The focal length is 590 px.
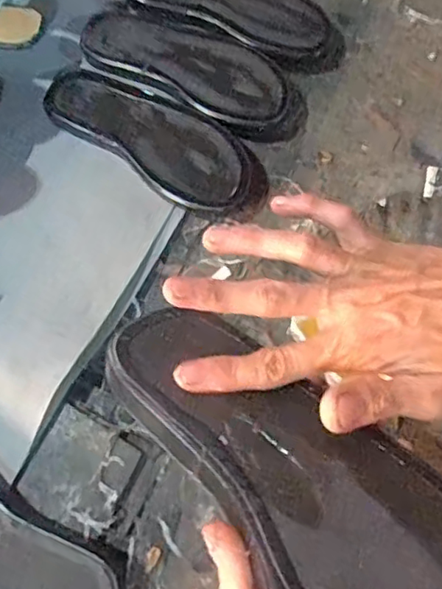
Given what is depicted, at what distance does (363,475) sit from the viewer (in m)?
0.28

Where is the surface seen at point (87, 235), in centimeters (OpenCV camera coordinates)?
(-13.8, -6.1, 61.0)

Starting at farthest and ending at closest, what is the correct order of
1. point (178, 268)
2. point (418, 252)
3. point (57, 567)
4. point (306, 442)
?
1. point (178, 268)
2. point (57, 567)
3. point (418, 252)
4. point (306, 442)

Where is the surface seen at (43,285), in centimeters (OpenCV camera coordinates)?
(-17.4, -1.0, 58.7)

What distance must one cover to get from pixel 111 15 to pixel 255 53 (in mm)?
181

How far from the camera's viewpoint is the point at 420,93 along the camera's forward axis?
66.7 centimetres

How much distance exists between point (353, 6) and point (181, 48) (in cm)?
22.6

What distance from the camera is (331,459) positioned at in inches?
11.12

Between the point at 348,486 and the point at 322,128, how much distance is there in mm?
475

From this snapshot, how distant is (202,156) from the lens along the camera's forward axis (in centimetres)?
61.5

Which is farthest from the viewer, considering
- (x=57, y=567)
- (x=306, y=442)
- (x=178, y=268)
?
(x=178, y=268)

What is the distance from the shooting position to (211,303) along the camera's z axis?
302 mm

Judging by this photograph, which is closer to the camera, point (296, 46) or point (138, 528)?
point (138, 528)

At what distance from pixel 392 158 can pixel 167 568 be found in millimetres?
466

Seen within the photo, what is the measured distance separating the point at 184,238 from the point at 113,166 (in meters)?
0.11

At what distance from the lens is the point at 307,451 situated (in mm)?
285

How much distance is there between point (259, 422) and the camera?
296mm

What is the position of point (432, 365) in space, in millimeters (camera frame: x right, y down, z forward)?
(107, 36, 292)

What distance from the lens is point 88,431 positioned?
0.54 metres

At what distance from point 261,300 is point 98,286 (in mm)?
310

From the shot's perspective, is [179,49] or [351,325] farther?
[179,49]

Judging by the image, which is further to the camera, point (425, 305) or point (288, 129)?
point (288, 129)

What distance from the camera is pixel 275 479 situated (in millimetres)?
270
